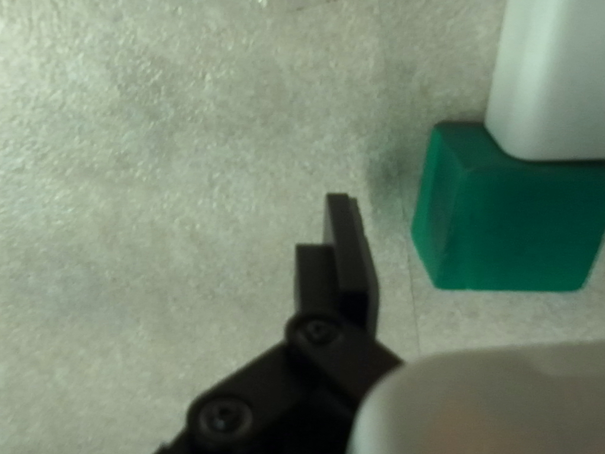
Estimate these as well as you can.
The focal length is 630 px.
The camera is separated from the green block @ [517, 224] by 160 millimetres.
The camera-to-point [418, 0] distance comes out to 156 millimetres.
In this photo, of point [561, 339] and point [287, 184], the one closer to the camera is point [287, 184].
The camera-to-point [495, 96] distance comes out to 164 millimetres.
